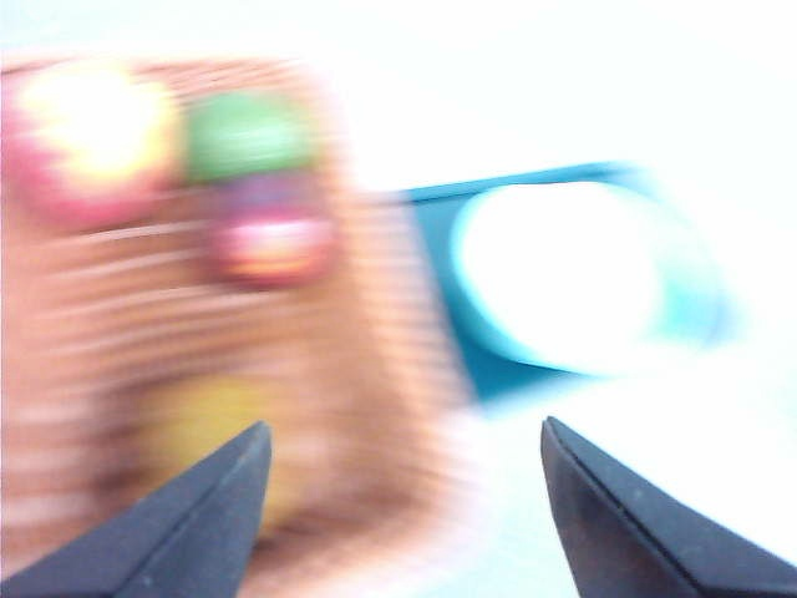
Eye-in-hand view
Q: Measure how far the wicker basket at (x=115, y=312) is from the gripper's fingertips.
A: approximately 22.7 centimeters
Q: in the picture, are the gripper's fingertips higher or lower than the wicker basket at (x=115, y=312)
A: lower
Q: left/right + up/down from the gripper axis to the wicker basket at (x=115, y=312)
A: left 15.1 centimeters and down 3.7 centimeters
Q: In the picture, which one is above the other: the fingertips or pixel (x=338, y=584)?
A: the fingertips
